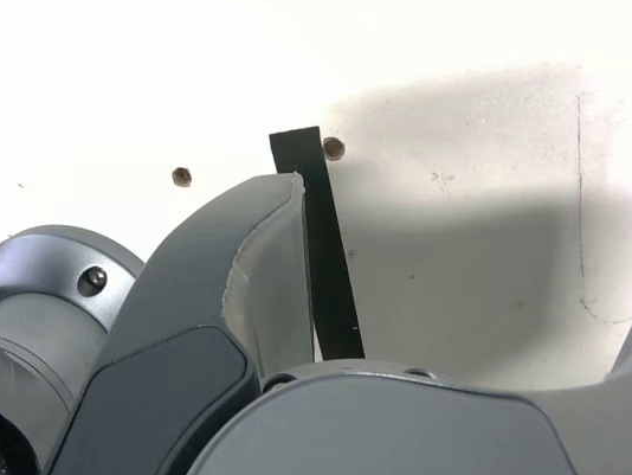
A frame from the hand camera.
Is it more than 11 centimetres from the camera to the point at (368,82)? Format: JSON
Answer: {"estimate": true}
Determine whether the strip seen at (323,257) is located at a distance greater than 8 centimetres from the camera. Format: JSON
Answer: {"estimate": true}
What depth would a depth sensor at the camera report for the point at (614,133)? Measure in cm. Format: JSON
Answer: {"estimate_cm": 16.4}
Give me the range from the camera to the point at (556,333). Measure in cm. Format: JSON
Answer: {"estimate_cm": 20.0}
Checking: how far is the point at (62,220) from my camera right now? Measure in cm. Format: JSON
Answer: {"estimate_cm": 20.7}
